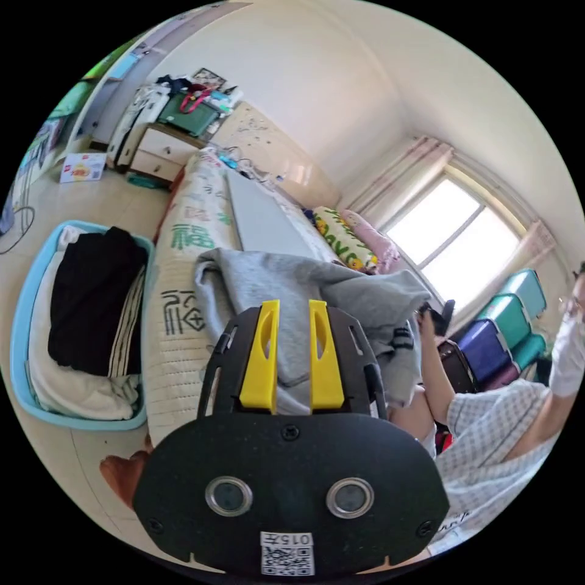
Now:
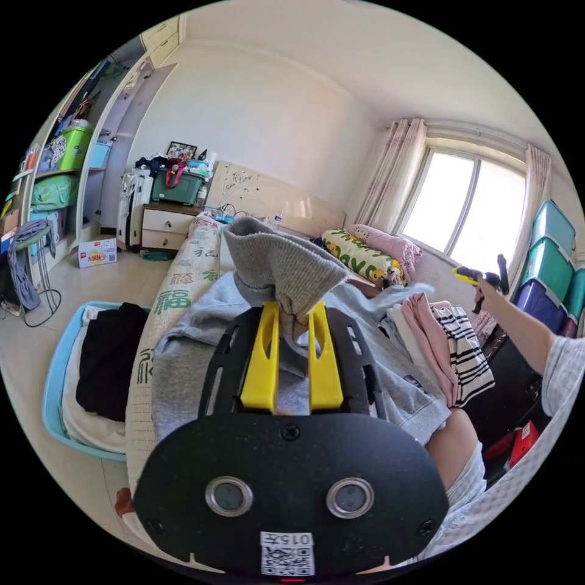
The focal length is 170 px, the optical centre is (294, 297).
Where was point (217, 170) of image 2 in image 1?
[237, 109]
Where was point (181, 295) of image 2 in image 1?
[201, 232]
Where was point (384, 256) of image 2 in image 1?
[366, 249]
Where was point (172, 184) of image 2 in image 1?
[186, 110]
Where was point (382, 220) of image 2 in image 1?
[375, 215]
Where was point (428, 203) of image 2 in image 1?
[421, 219]
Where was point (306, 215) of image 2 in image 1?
[301, 181]
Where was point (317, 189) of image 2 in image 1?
[325, 164]
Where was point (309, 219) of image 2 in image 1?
[305, 188]
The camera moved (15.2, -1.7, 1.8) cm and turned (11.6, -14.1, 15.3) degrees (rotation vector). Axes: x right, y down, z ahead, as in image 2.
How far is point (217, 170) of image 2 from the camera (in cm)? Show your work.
Same point in image 1: (237, 109)
Lens distortion: too large to triangulate
Estimated depth ≈ 156.4 cm
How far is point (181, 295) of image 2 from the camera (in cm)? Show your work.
Same point in image 1: (201, 232)
Lens distortion: too large to triangulate
Estimated depth ≈ 38.5 cm
